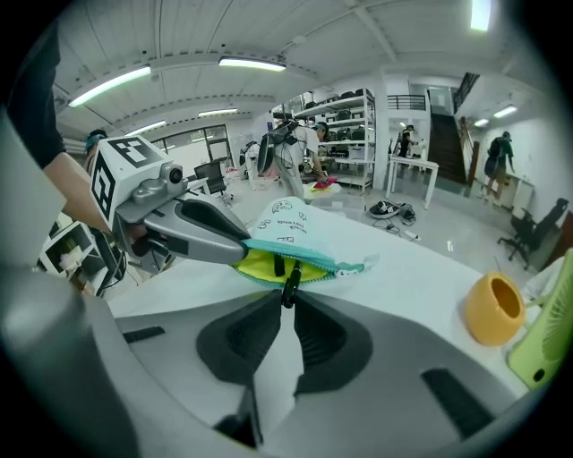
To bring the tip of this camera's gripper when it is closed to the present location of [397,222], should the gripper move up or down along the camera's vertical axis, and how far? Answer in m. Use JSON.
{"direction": "up", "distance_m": 0.108}

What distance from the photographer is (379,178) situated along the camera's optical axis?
2.574m

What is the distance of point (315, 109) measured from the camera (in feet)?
8.295

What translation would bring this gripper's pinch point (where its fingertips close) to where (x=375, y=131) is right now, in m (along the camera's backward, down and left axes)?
(-2.043, -1.978, -1.782)

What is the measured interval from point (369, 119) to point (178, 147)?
6562mm

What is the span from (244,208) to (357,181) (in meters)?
2.457

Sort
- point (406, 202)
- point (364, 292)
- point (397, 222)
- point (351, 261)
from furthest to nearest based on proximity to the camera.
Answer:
point (406, 202) → point (397, 222) → point (351, 261) → point (364, 292)

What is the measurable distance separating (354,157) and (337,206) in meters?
1.514

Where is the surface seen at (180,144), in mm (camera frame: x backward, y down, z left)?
(-4204, -3374, 4421)

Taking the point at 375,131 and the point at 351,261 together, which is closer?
the point at 351,261

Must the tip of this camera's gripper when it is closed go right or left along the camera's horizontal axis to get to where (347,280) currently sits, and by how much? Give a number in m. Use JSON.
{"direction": "right", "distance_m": 0.098}

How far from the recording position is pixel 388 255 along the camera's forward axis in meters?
0.214

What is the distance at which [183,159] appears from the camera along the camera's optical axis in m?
4.468

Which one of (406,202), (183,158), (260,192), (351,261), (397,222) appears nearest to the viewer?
(351,261)

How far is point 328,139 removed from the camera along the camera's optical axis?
278.1 centimetres

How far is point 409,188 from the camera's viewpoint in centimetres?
222.2

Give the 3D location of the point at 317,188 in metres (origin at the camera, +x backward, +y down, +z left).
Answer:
(-2.119, -0.616, -0.470)

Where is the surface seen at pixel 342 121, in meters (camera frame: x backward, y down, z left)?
(-2.210, -2.106, -1.083)

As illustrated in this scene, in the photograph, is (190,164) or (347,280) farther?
(190,164)

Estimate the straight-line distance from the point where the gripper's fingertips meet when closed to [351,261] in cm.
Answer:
15.9

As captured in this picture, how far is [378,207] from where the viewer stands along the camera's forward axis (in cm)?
172.0

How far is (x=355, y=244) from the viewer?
25.1cm

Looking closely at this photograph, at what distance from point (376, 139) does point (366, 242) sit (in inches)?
123.63

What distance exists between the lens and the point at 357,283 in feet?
0.598

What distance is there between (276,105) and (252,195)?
3.750 m

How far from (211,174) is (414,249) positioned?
2903mm
